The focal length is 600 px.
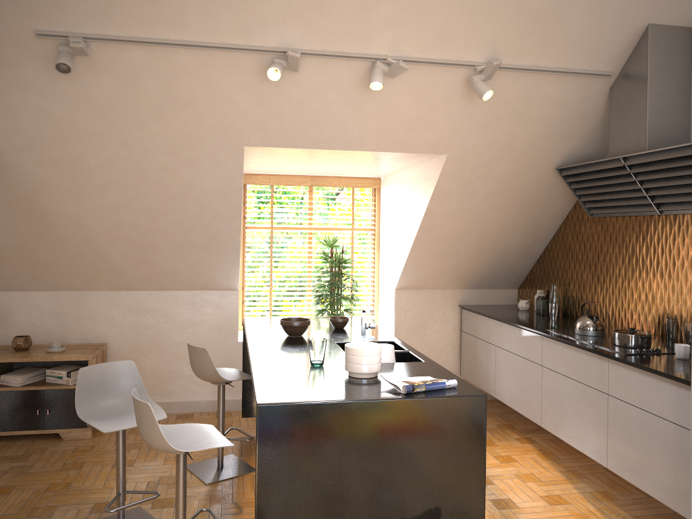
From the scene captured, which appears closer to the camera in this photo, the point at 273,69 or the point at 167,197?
the point at 273,69

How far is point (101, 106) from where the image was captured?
369 centimetres

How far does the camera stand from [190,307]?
531 cm

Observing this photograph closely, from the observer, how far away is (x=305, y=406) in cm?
246

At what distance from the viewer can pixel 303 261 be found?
6045mm

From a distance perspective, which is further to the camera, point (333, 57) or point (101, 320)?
point (101, 320)

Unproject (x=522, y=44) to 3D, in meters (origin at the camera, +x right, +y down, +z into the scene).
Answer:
(1.08, -1.16, 3.68)

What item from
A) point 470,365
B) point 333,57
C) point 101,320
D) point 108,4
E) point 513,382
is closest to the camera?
point 108,4

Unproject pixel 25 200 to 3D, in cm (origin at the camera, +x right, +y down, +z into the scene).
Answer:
(-227, -24, 423)

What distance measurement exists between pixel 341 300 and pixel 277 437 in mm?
3478

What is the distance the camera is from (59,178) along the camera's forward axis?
4103 mm

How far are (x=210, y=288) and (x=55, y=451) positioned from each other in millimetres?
1727

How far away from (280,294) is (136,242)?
172 centimetres

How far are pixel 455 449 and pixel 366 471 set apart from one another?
401 millimetres

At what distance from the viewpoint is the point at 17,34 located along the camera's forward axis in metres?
3.26

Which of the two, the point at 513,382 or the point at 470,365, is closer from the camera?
the point at 513,382

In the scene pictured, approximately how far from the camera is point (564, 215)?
5062 millimetres

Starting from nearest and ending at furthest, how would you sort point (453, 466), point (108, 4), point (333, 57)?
point (453, 466)
point (108, 4)
point (333, 57)

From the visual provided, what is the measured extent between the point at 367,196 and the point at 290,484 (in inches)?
159

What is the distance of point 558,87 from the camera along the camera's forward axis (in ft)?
13.0

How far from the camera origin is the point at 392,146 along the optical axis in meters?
4.22

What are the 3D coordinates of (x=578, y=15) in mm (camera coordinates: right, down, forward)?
(1379, -1300, 3558)

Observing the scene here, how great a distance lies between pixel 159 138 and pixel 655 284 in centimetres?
343
